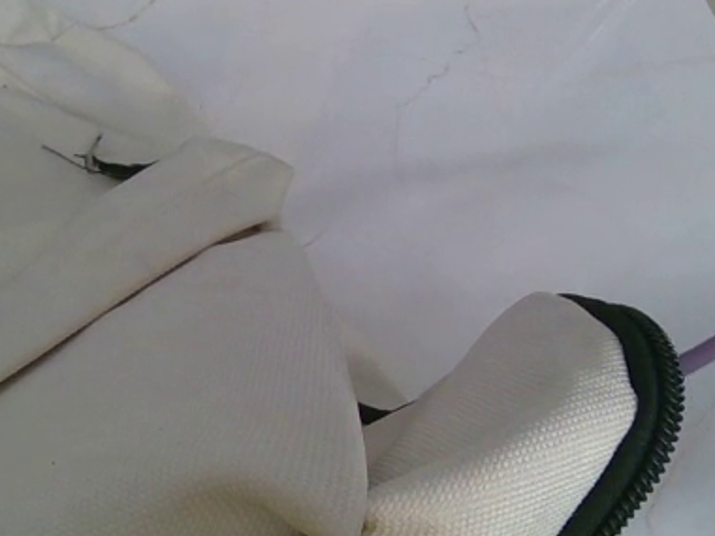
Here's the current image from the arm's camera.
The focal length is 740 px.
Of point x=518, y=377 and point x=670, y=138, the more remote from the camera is point x=670, y=138.
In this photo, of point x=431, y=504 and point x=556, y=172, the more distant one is point x=556, y=172.
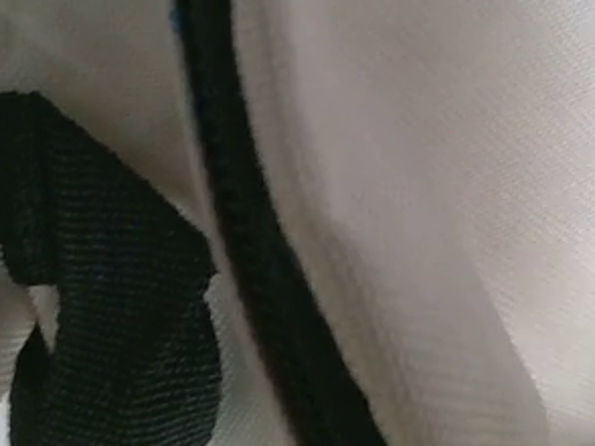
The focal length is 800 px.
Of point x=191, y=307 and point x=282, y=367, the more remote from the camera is point x=191, y=307.
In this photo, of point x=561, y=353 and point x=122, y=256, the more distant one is point x=561, y=353.
